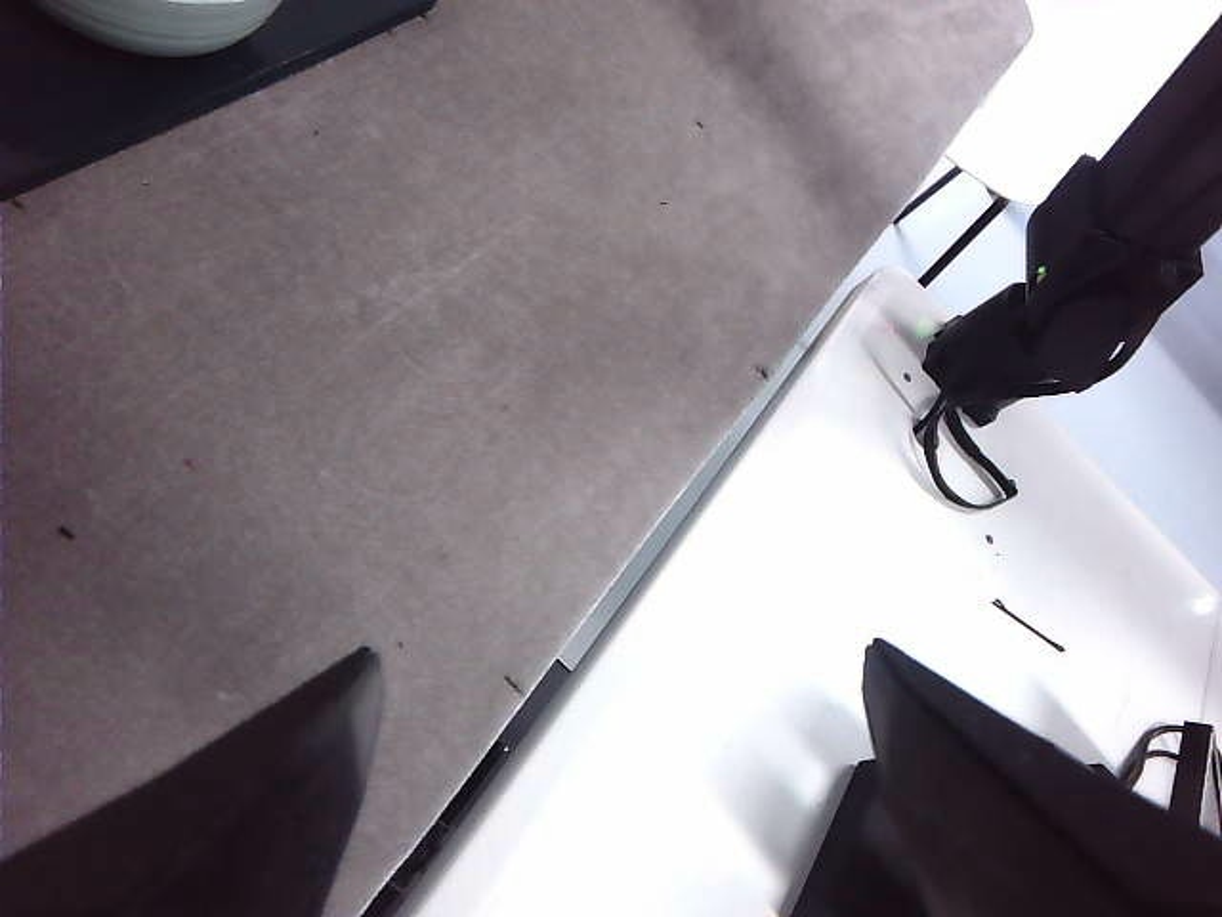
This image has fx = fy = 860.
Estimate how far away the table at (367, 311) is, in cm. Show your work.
Actual size ≈ 25.2 cm
Edge pixels: (148, 143), (648, 526)
Size in the image = √((648 - 148)² + (526 - 143)²) = 630 px
Distance from the camera = focal length × actual size / size in the image = 860 × 25.2 / 630 = 34.4 cm
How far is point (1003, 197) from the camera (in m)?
1.283
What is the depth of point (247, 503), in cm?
30.6
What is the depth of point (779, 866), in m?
0.347
